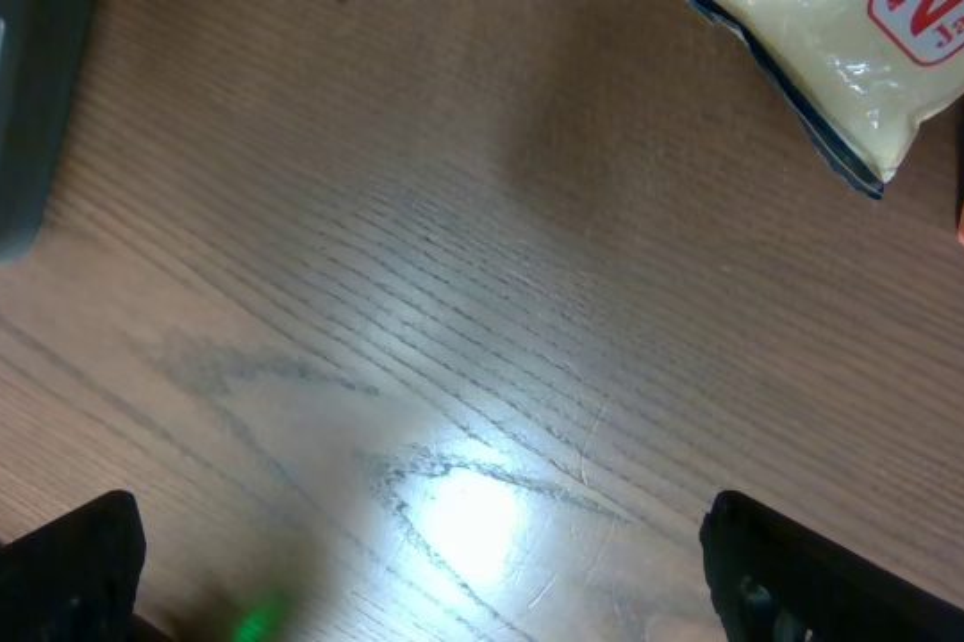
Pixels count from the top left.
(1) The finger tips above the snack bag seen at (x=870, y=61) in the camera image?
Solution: no
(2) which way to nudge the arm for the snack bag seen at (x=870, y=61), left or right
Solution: right
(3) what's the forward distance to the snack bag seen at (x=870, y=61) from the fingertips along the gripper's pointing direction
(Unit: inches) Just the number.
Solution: 3
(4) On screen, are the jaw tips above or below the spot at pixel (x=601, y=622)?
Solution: above
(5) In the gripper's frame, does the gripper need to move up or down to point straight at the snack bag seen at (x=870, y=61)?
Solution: up
